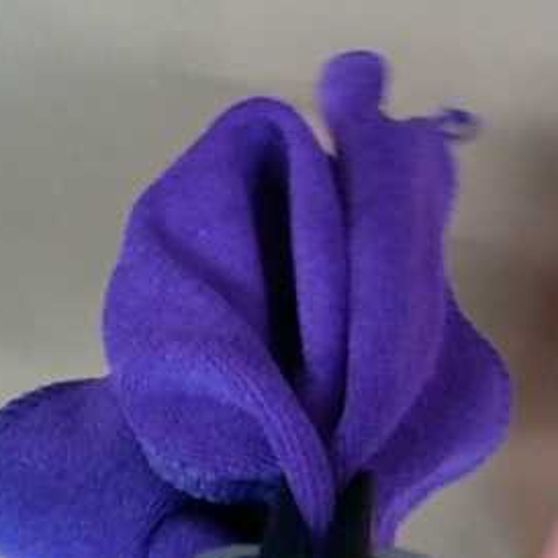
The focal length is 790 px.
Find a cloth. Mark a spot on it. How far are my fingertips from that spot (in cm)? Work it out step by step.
Where the fingertips would meet: at (331, 518), depth ~ 16.4 cm
Cloth: at (289, 338), depth ~ 15.3 cm
Ahead = object depth - fingertip depth = 15.3 - 16.4 = -1.1 cm
Right of the fingertips ~ -0.7 cm
Down from the fingertips ~ -3.9 cm
Distance = sqrt(ahead**2 + right**2 + down**2) = sqrt((-1.1)**2 + (-0.7)**2 + (-3.9)**2) = 4.1 cm
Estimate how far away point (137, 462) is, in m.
0.15
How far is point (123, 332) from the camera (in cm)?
14.7
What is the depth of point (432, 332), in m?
0.16
